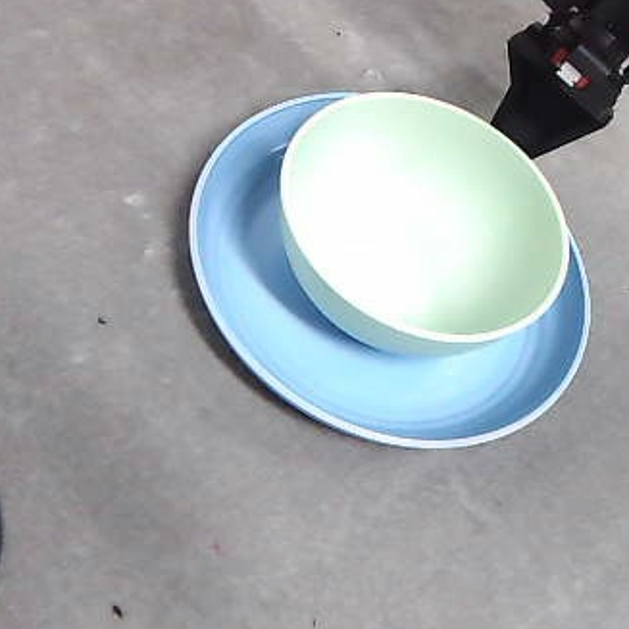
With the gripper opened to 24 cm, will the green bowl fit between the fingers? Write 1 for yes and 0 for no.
1

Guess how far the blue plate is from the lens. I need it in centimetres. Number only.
39.9

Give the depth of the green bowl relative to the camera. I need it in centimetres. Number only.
45.8

